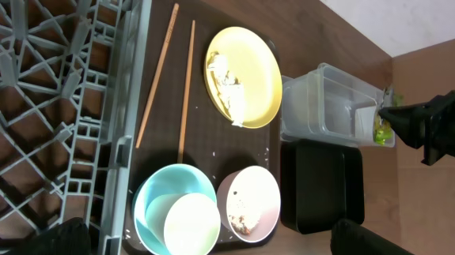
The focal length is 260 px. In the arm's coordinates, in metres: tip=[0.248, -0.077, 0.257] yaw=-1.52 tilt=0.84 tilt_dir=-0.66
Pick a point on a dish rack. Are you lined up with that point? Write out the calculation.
Dish rack: pixel (24, 118)
Where the gripper would land if lowered straight down: (79, 195)
Offset right in the picture ~ -0.062 m
Offset up in the picture ~ 0.084 m
Picture right, in the arm's axes = (cos(yaw), sin(yaw)) = (cos(-1.52), sin(-1.52)) = (0.051, -0.999)
Picture up, in the arm's axes = (-sin(yaw), cos(yaw)) = (0.999, 0.051)
Move = offset right * picture right + offset up * picture up = -0.062 * (0.051, -0.999) + 0.084 * (0.999, 0.051) = (0.081, 0.066) m
Target = tip + move = (0.248, -0.077) + (0.081, 0.066) = (0.329, -0.011) m
Length of the move = sqrt(0.081**2 + 0.066**2) = 0.104 m
Lined up (within 0.02 m)? 0.104 >= 0.02, so no
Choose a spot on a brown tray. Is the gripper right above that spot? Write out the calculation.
Brown tray: pixel (269, 150)
Where the gripper would land if lowered straight down: (79, 195)
Offset right in the picture ~ 0.334 m
Offset up in the picture ~ 0.078 m
Picture right, in the arm's axes = (cos(yaw), sin(yaw)) = (cos(-1.52), sin(-1.52)) = (0.051, -0.999)
Picture up, in the arm's axes = (-sin(yaw), cos(yaw)) = (0.999, 0.051)
Move = offset right * picture right + offset up * picture up = 0.334 * (0.051, -0.999) + 0.078 * (0.999, 0.051) = (0.095, -0.330) m
Target = tip + move = (0.248, -0.077) + (0.095, -0.330) = (0.343, -0.407) m
Length of the move = sqrt(0.095**2 + (-0.330)**2) = 0.343 m
Lined up (within 0.02 m)? 0.343 >= 0.02, so no
